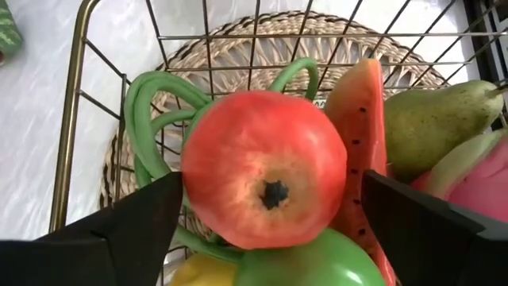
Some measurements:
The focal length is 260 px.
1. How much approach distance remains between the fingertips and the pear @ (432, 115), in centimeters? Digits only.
6.0
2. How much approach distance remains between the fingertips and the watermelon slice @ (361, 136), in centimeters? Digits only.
3.9
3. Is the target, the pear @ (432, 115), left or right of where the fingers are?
right
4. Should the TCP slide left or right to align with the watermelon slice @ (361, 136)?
right
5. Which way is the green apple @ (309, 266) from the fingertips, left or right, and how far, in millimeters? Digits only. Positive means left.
-11
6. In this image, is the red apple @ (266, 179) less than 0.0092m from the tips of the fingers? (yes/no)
No
